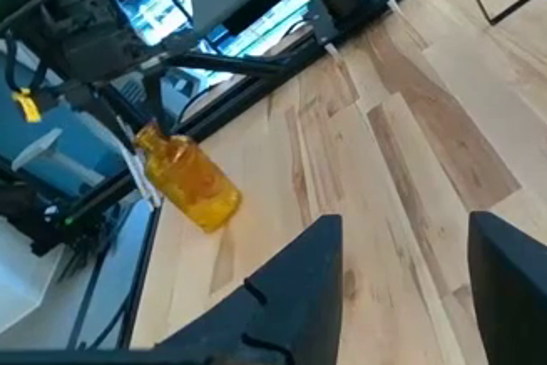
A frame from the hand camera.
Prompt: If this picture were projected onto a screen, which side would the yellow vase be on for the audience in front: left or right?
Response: left

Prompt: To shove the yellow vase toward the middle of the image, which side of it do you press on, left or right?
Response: left

